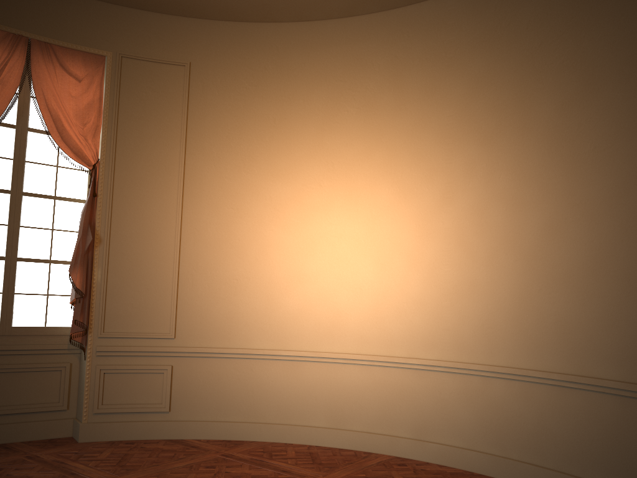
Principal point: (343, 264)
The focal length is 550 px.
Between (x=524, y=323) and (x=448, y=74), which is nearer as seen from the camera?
(x=524, y=323)

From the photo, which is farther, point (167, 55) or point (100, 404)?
point (167, 55)

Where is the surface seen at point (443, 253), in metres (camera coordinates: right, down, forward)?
(0.89, -0.10, 4.94)

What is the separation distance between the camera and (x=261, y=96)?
5.69 meters

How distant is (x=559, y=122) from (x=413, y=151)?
53.6 inches

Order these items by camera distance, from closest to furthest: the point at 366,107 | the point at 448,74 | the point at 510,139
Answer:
the point at 510,139 < the point at 448,74 < the point at 366,107

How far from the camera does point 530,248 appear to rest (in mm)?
4399

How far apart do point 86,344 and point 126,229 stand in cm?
116

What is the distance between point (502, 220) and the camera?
4600mm

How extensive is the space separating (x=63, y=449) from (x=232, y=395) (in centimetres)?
153

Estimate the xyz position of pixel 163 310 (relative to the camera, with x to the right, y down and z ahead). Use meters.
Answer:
(-1.78, 0.45, 5.44)

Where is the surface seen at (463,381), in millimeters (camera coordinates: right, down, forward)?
(1025, 999, 4722)

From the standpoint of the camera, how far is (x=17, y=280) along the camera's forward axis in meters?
5.14

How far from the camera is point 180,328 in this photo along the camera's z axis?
5.46 m

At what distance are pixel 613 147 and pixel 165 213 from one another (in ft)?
13.2

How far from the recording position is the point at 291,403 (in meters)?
5.40

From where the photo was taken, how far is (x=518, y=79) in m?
4.60

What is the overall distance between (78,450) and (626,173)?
494cm

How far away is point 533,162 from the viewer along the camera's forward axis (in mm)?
4433

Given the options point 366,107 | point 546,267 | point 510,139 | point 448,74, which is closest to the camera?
point 546,267

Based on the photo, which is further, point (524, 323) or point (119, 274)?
point (119, 274)

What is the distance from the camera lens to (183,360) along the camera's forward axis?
545 cm

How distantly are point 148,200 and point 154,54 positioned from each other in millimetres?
1494
